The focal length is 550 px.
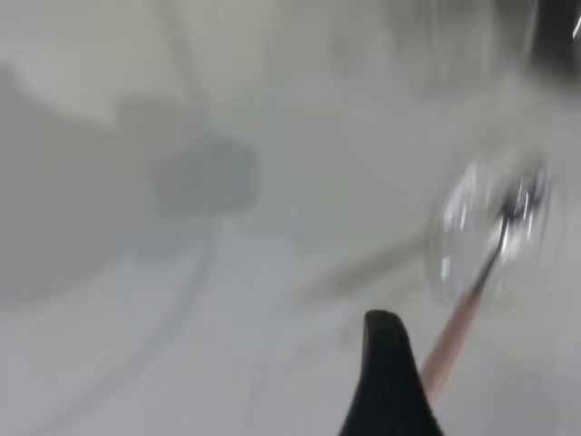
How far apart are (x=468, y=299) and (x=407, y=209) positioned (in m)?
0.086

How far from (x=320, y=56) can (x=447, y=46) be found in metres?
0.071

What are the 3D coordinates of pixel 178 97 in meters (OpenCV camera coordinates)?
(-0.041, -0.044, 0.195)

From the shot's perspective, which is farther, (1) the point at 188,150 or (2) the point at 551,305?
(2) the point at 551,305

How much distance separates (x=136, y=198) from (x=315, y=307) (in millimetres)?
105

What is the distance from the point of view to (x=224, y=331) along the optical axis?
0.239 metres

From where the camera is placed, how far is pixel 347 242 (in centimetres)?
26.2

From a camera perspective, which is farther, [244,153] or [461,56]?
[461,56]

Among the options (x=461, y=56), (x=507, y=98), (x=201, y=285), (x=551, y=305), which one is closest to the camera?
(x=201, y=285)

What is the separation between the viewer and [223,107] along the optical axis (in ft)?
0.676

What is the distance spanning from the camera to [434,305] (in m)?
0.313

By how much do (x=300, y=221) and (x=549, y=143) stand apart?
0.572 feet

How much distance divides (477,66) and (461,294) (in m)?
0.128

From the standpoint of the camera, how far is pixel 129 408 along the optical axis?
0.225m

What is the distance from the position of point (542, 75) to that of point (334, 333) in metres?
0.179

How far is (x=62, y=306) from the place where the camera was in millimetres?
197

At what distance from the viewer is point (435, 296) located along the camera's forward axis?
310 millimetres

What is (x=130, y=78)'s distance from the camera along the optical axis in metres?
0.184

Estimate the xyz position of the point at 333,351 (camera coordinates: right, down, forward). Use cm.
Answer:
(1.9, 6.4, 28.0)

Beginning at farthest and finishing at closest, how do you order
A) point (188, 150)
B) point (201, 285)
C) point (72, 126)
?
point (201, 285), point (188, 150), point (72, 126)

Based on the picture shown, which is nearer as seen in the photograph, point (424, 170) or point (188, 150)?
point (188, 150)

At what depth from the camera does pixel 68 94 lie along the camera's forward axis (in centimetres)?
17.5

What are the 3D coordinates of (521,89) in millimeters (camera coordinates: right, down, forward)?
(119, -72, 298)
